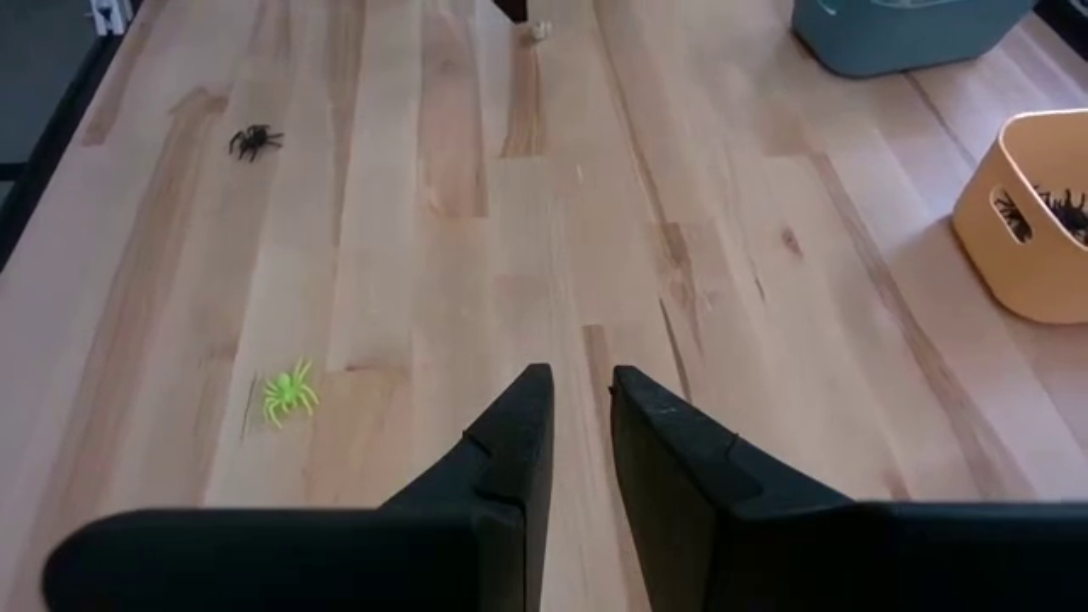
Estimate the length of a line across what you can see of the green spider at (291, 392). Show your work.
Real size ≈ 2.3 cm
Opposite edges: (264, 405), (309, 385)
Apparent size = √((309 - 264)² + (405 - 385)²) = 49 px
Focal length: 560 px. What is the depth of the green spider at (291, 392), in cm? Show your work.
Distance = focal length · real size / apparent size = 560 · 2.3 / 49 = 26.3 cm
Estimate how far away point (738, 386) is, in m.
0.268
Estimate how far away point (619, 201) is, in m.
0.333
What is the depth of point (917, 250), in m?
0.313
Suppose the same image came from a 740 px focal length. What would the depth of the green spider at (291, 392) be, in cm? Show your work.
Distance = focal length · real size / apparent size = 740 · 2.3 / 49 = 34.7 cm
